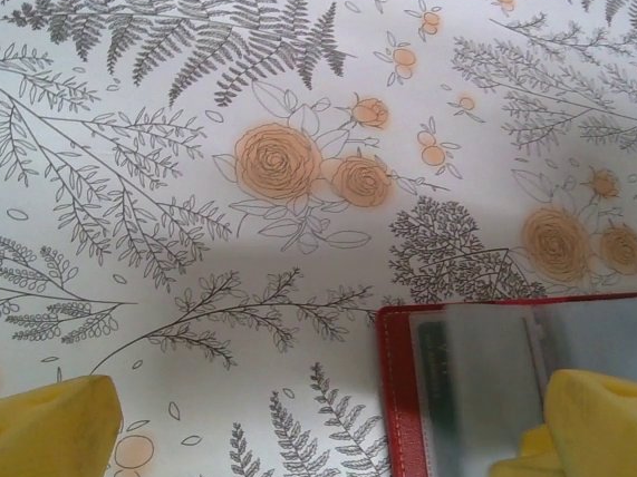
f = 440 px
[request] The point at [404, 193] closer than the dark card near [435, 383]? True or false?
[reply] False.
